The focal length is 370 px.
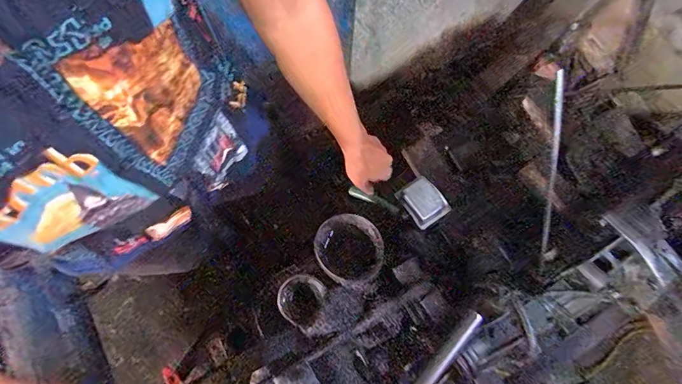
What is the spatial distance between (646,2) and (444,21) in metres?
0.660

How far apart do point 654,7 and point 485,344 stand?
4.293 feet

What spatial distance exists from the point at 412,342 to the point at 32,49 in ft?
1.829

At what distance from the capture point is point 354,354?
1.852ft

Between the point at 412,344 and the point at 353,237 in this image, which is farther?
the point at 353,237

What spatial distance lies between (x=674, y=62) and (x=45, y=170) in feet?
5.574

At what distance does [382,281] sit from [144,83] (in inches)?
18.38

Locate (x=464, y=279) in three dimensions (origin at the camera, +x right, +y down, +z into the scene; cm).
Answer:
(20.6, 14.7, 61.8)

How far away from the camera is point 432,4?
1063 mm

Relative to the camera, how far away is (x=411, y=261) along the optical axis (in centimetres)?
64.0

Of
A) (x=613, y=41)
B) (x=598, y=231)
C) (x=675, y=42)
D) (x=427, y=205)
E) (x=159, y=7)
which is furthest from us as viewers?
(x=613, y=41)

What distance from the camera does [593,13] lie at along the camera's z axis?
1373 millimetres

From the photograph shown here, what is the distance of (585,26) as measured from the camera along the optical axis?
1435 mm

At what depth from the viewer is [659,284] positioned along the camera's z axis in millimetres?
507

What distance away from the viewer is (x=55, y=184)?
0.268m

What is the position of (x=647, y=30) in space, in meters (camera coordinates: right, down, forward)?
(1.033, -0.543, 1.242)

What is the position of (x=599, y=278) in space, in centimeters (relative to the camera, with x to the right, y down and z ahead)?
(35.5, 11.9, 50.7)

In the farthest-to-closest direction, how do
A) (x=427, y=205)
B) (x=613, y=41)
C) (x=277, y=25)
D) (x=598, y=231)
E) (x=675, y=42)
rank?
(x=613, y=41) > (x=675, y=42) > (x=427, y=205) > (x=598, y=231) > (x=277, y=25)

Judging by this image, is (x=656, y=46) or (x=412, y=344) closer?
(x=412, y=344)

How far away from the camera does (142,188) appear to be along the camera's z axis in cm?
33.8

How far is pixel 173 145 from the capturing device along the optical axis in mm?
350

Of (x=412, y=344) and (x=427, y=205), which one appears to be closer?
(x=412, y=344)

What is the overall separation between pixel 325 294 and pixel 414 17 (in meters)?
0.855
